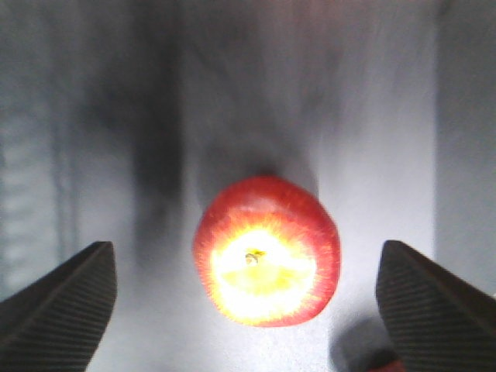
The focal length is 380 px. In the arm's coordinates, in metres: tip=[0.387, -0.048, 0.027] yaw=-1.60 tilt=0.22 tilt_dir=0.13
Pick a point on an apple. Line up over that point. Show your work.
Apple: pixel (265, 249)
Going straight down, the gripper lands at: (254, 227)
Gap right in the image: about 0.005 m
Gap up in the image: about -0.009 m
Image right, in the arm's axes = (cos(yaw), sin(yaw)) = (cos(-1.60), sin(-1.60)) = (-0.029, -1.000)
Image up, in the arm's axes = (-sin(yaw), cos(yaw)) = (1.000, -0.029)
Move = gap right * image right + gap up * image up = 0.005 * (-0.029, -1.000) + (-0.009) * (1.000, -0.029) = (-0.009, -0.005) m
Goal = tip + move = (0.387, -0.048) + (-0.009, -0.005) = (0.378, -0.053) m
Length of the move = sqrt((-0.009)^2 + (-0.005)^2) = 0.010 m
Lined up already (within 0.02 m)? 0.010 < 0.02, so yes
